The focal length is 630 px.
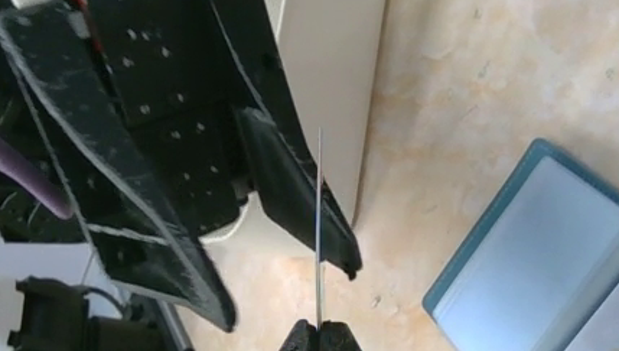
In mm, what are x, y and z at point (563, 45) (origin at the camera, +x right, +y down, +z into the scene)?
(124, -63, 306)

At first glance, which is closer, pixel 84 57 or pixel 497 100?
pixel 84 57

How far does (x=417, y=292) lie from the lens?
0.342 m

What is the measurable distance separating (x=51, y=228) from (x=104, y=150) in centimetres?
17.7

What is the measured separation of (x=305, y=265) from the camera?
17.51 inches

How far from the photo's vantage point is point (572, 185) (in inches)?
10.31

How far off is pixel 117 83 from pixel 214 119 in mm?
38

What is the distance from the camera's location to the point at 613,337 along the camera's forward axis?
0.749 ft

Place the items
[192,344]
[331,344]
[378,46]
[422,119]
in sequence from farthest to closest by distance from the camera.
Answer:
1. [192,344]
2. [378,46]
3. [422,119]
4. [331,344]

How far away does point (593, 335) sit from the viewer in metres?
0.237

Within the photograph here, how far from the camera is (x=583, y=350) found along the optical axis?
238 mm

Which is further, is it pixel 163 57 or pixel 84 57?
pixel 163 57

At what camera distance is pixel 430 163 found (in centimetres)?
36.2

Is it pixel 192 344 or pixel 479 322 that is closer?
pixel 479 322

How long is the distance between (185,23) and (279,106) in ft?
0.163

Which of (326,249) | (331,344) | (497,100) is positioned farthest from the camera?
(497,100)

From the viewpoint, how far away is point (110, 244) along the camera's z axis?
0.768 ft

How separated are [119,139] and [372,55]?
25.6cm

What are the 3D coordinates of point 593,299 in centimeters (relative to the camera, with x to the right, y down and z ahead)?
(11.5, 5.0, 24.2)

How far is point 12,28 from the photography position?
8.09 inches

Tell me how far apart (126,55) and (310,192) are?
85 millimetres

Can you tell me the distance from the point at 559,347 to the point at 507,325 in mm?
25

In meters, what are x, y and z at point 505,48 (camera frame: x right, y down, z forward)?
(0.105, -0.067, 0.339)
